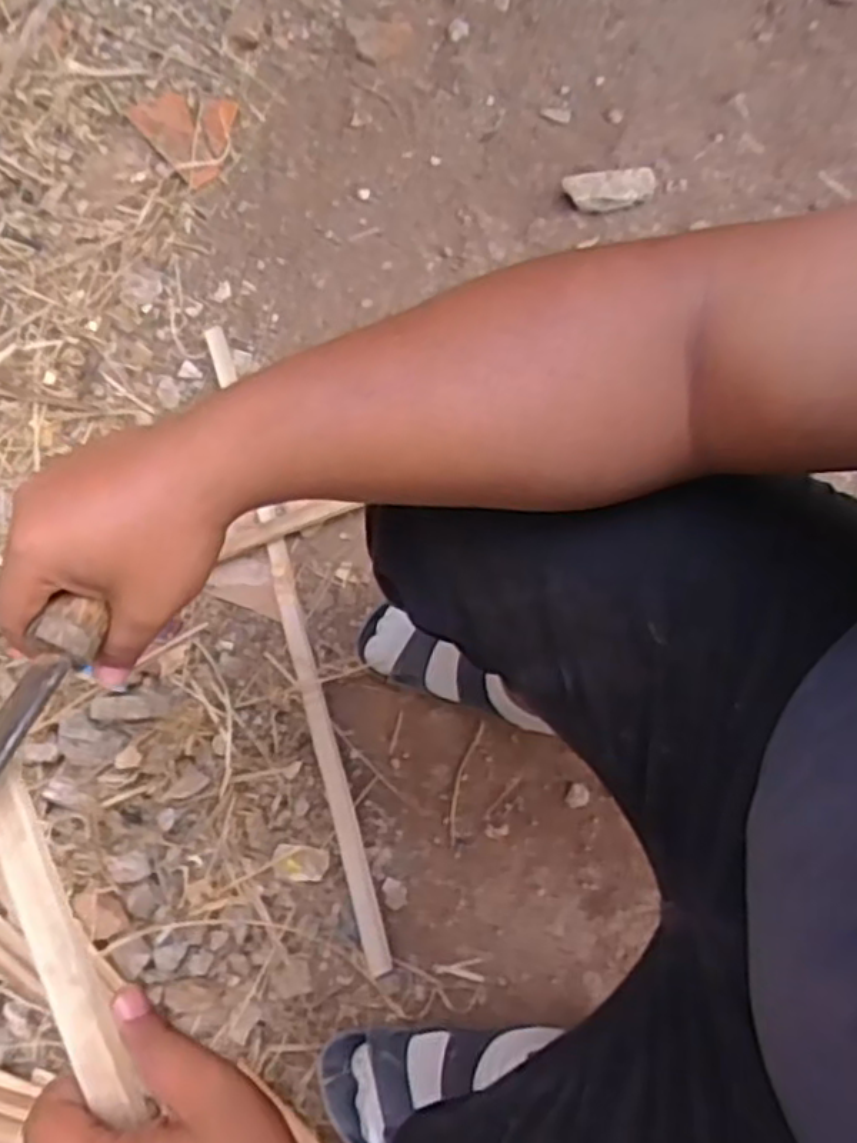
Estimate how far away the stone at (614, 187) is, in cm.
95.9
